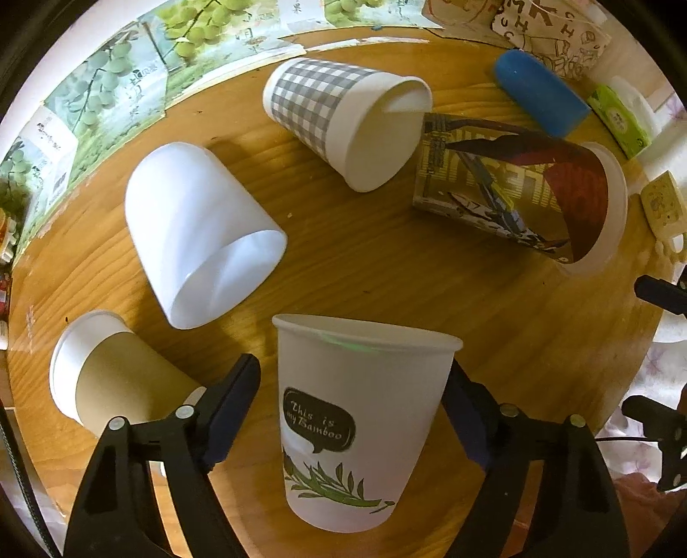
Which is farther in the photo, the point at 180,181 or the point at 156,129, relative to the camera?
the point at 156,129

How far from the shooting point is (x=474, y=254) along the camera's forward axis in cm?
14.9

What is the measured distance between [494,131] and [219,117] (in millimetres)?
199

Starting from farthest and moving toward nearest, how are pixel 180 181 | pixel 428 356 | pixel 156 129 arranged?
pixel 156 129, pixel 180 181, pixel 428 356

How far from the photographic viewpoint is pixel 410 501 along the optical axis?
11.8cm

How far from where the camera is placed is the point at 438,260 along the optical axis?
0.481 ft

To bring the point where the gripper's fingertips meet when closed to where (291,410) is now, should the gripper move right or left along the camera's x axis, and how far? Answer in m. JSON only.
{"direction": "left", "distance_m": 0.018}

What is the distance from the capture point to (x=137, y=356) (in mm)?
91

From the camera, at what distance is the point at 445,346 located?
7.7 centimetres

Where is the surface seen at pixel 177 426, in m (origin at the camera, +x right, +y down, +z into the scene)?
(-0.052, 0.044, 0.062)

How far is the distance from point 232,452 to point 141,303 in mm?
110

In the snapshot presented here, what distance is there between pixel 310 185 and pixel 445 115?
89 mm

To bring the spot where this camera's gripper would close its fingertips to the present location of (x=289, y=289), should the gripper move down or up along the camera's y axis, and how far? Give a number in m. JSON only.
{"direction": "up", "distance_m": 0.033}

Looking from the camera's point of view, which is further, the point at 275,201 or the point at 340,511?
the point at 275,201

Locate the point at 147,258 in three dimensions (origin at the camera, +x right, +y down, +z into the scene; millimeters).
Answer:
(-86, -13, 92)

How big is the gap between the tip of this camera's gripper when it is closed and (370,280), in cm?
4.3

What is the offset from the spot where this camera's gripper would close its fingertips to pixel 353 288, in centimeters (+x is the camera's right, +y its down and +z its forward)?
(0.5, -3.4, 1.1)

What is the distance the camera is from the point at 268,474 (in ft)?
0.39

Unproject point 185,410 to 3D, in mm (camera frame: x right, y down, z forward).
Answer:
(-53, 41, 70)

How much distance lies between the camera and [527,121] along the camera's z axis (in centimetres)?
18.1

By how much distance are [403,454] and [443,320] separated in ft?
0.27

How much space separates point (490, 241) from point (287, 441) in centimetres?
16.0

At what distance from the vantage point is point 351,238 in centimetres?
14.7

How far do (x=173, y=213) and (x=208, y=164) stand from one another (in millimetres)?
34

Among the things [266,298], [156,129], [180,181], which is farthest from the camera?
[156,129]

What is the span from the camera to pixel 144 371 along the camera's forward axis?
0.09 meters

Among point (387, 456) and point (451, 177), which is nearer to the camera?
point (387, 456)
